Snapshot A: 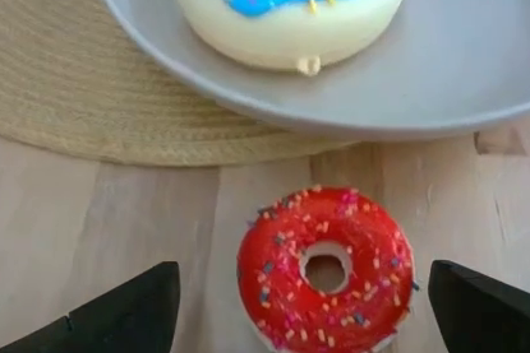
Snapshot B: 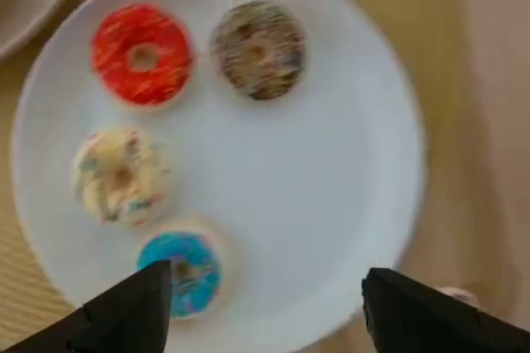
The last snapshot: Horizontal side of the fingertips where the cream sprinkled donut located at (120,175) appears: left
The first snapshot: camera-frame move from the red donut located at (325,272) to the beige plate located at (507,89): 6 centimetres to the right, 6 centimetres up and 1 centimetre forward
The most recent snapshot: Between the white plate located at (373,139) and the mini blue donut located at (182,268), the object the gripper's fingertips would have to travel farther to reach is the white plate.
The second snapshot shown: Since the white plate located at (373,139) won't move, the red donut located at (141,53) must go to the right in the image to meet it.
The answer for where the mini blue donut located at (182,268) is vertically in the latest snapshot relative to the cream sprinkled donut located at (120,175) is down.
